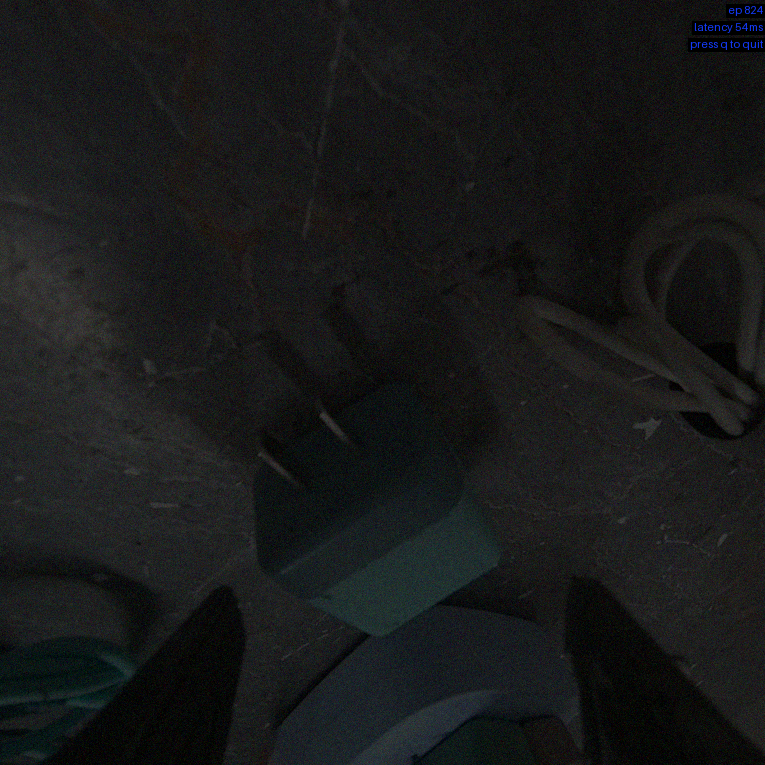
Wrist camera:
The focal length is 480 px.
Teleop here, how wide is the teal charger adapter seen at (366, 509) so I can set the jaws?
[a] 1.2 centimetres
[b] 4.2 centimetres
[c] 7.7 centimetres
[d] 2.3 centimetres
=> [b] 4.2 centimetres
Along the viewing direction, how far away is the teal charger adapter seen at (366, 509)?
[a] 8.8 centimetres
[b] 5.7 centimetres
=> [a] 8.8 centimetres
